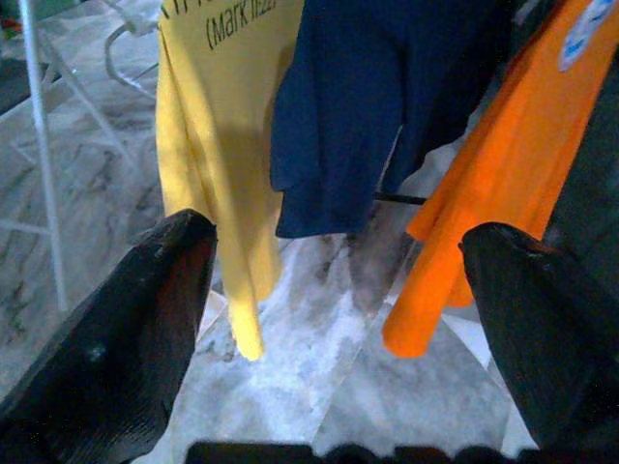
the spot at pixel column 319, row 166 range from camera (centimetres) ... 38.1
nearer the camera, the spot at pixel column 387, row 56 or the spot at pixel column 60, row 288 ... spot at pixel column 387, row 56
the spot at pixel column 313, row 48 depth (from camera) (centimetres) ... 31.0
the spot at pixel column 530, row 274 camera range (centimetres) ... 7.4
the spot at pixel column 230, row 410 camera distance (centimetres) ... 73.3
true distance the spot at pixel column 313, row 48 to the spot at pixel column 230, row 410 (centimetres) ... 66.1
